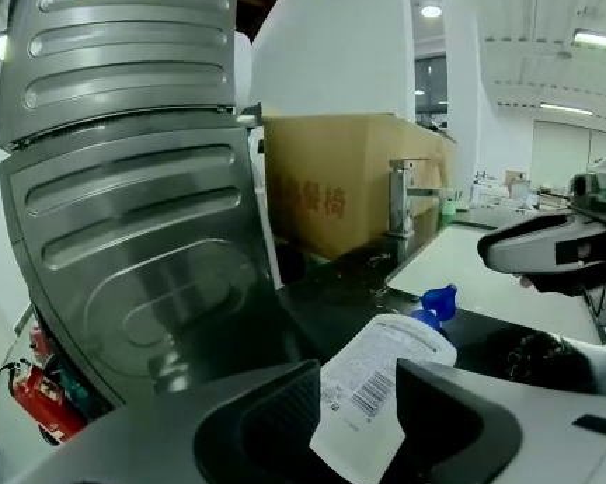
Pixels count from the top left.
- How far off is the surface at (436, 254) from whoever took this picture in millimeters? Roughly is fine.
= 362
- farther from camera: the surface at (373, 286) or the surface at (463, 103)?
= surface at (463, 103)
- Is the surface at (285, 163) nearer the camera than the surface at (467, 343), or is it the reverse?
= surface at (467, 343)
- Who's closer to the camera, the surface at (344, 299) or the surface at (396, 195)?
= surface at (344, 299)
- Tell me the distance between the surface at (396, 195) and the surface at (467, 343). Answer in millimeters. Roughly is fine.
= 340
- How far do you reckon the surface at (344, 299) is from the surface at (373, 286) in millimeters? Roughly is fine.
= 51
